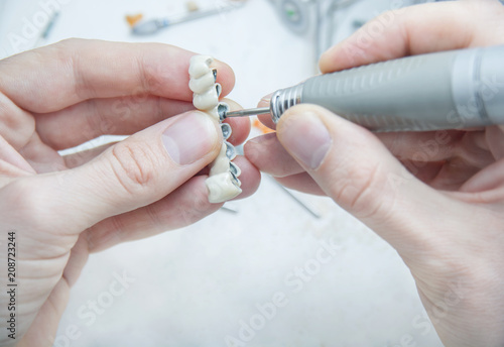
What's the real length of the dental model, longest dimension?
5.4 centimeters
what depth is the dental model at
24.9 centimeters
